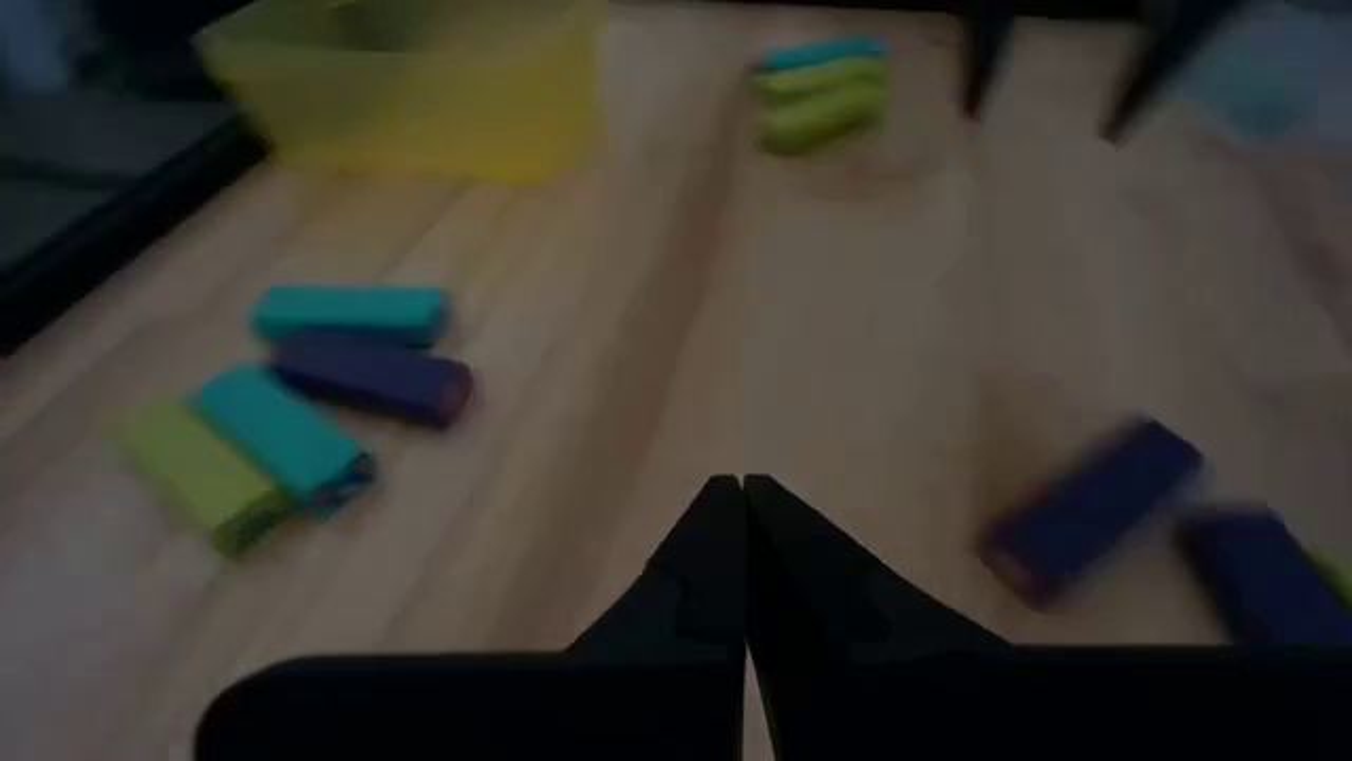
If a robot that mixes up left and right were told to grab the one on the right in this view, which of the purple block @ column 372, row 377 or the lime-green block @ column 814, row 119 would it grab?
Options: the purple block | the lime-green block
the purple block
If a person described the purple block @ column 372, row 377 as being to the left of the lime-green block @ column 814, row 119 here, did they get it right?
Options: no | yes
yes
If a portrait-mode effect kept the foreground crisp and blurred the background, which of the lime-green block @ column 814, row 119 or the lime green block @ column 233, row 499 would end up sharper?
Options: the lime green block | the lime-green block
the lime green block
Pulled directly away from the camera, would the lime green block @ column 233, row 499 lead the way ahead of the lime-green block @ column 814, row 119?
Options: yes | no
no
